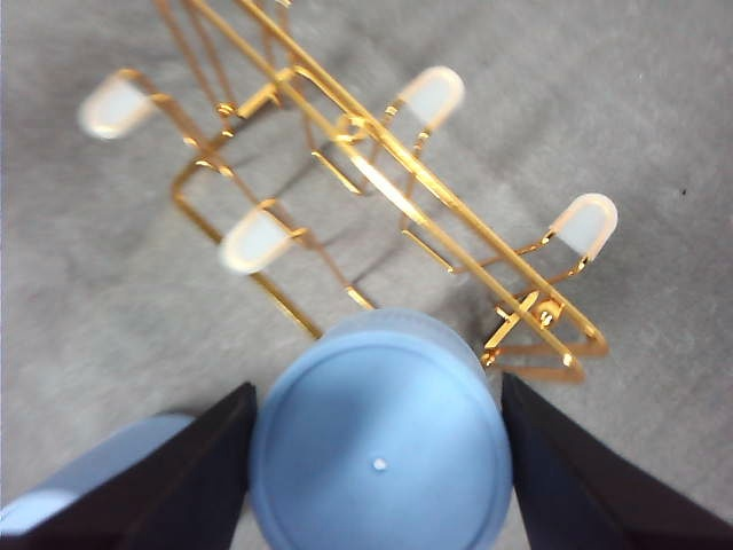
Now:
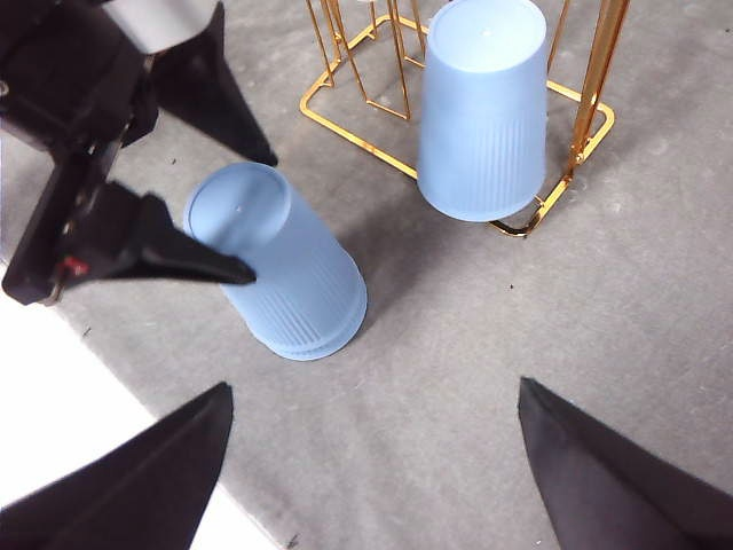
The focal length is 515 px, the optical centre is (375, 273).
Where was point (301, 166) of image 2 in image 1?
[166, 286]
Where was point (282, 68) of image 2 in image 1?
[150, 120]
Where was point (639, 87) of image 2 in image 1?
[573, 258]
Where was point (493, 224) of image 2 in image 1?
hidden
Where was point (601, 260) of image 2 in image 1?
hidden
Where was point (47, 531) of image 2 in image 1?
on the gripper
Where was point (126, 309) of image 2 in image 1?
out of view
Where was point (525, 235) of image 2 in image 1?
hidden
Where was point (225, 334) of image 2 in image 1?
hidden
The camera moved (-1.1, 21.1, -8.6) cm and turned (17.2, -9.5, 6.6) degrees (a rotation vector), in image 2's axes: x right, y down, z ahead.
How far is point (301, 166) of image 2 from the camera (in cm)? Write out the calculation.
Same point in image 1: (166, 286)
Lens distortion: small
With the camera's turn undone = (166, 286) rotated by (-17.2, 9.5, -6.6) degrees = (263, 462)
Shift in y = 462 - 166 = 296 px
Pixels from centre = 462 - 273 = 189 px
Depth = (focal length * move down - pixels from centre * move ahead) / shift = (515 * 21.1 - 189 * (-8.6)) / 296 = (10866.5 - (-1625.4)) / 296 = 12491.9 / 296 = 42.2 cm
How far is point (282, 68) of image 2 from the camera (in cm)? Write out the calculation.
Same point in image 1: (150, 120)
Lens distortion: small
With the camera's turn undone = (150, 120) rotated by (-17.2, 9.5, -6.6) degrees = (246, 302)
Shift in y = 302 - 68 = 234 px
Pixels from centre = 302 - 273 = 29 px
Depth = (focal length * move down - pixels from centre * move ahead) / shift = (515 * 21.1 - 29 * (-8.6)) / 234 = (10866.5 - (-249.4)) / 234 = 11115.9 / 234 = 47.5 cm
